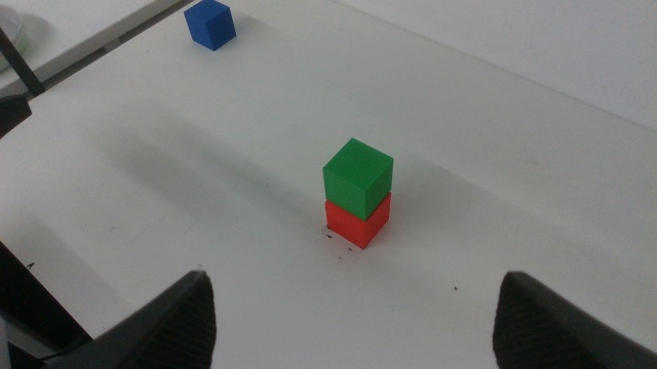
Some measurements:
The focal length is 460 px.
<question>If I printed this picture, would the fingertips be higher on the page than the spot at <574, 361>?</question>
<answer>yes</answer>
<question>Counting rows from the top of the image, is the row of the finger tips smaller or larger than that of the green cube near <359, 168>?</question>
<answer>larger</answer>
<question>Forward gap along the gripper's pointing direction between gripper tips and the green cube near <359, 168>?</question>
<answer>roughly 30.8 cm</answer>
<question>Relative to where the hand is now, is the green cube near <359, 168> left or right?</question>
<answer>right</answer>
